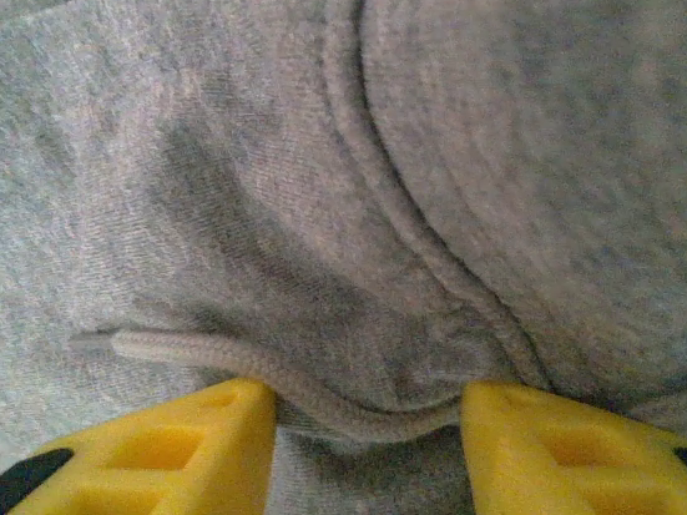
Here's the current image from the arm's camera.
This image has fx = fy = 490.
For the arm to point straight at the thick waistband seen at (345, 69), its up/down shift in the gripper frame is 0.06 metres up.
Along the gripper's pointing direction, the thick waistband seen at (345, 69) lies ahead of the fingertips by 0.02 metres.
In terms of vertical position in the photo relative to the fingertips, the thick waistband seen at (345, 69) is further up.
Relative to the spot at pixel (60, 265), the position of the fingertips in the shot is lower.
